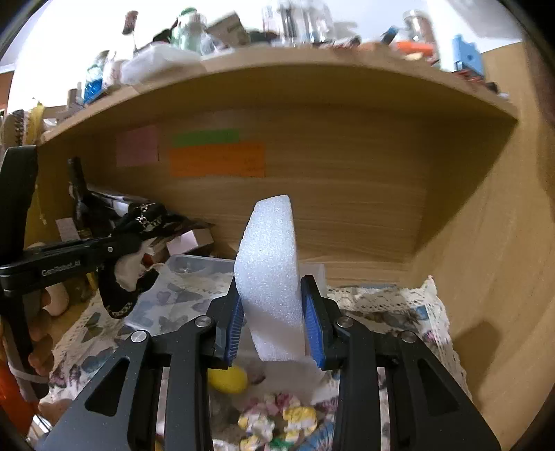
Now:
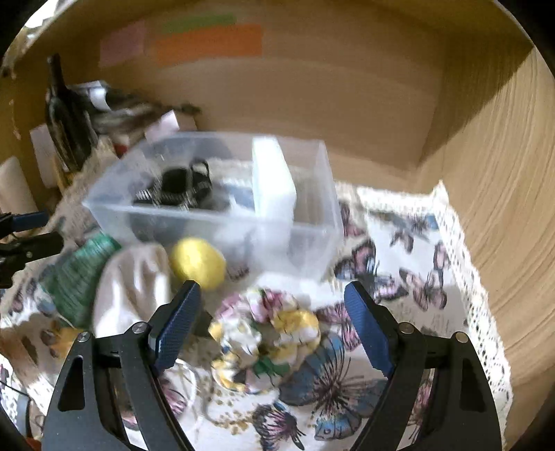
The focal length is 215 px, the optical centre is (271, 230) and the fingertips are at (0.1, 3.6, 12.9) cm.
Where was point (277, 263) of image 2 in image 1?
[286, 374]
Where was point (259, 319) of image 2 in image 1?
[273, 414]
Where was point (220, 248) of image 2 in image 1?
[242, 364]
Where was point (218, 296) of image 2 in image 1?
[243, 397]
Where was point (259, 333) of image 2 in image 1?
[273, 422]
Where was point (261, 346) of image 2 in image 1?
[274, 430]
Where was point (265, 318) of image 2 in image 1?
[277, 413]
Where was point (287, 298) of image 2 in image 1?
[293, 399]
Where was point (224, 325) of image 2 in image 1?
[249, 418]
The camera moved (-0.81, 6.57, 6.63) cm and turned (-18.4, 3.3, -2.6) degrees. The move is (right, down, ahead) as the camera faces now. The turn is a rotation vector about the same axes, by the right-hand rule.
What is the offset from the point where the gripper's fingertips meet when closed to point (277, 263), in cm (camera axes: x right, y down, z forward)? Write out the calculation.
Same point in image 1: (286, 374)
Lens distortion: too large to triangulate
Estimated depth ≈ 19.3 cm
Right of the camera = (x − centre x) × depth ÷ focal length = (277 − 271) × 19.3 ÷ 215 = 0.5 cm
Down from the camera = (y − centre y) × depth ÷ focal length = (263 − 230) × 19.3 ÷ 215 = 3.0 cm
Offset = (right, down, depth) − fingertips = (0.5, 3.0, 19.3) − (0.1, 3.6, 12.9) = (0.4, -0.6, 6.4) cm
Would closing now pinch that exact spot? no
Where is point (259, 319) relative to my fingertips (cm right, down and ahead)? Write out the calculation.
Same point in image 1: (273, 414)
Lens distortion: too large to triangulate
Estimated depth ≈ 15.5 cm
Right of the camera ≈ -0.9 cm
Down from the camera ≈ 6.9 cm
Offset = (right, down, depth) − fingertips = (-0.9, 6.9, 15.5) − (0.1, 3.6, 12.9) = (-1.0, 3.3, 2.6) cm
Would closing now pinch that exact spot? no
